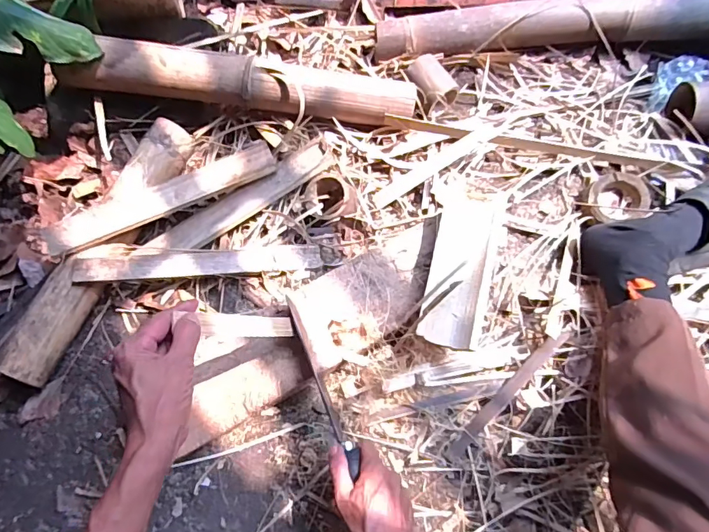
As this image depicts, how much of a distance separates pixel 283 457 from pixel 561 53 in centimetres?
81.9

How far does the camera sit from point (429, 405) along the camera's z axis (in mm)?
625

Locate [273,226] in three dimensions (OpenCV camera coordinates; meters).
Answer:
(-0.126, -0.061, 0.721)

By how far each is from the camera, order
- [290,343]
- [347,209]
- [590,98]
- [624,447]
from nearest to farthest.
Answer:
[624,447]
[290,343]
[347,209]
[590,98]

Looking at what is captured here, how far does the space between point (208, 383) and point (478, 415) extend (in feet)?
1.211

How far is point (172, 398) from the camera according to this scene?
38.6cm

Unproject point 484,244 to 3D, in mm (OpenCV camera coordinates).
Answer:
(176, -29, 632)

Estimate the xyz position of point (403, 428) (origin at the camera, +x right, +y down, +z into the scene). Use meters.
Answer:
(0.067, 0.223, 0.636)

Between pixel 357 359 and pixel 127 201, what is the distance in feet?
1.366

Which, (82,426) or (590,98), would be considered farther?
(590,98)

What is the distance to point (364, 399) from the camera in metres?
0.625

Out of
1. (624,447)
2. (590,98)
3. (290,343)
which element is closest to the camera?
(624,447)

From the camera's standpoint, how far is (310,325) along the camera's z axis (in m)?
0.641

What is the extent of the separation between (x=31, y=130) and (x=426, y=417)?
84.2 centimetres

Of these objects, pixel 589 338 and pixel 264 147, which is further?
pixel 264 147

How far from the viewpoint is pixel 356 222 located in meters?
0.710

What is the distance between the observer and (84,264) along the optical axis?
0.661m

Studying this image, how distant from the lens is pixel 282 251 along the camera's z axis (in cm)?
70.7

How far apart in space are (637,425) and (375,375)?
29.8cm

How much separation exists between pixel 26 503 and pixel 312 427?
1.310ft

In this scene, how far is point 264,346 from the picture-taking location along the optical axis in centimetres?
64.6

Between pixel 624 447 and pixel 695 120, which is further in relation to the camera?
pixel 695 120

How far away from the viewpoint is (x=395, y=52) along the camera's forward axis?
2.707 ft
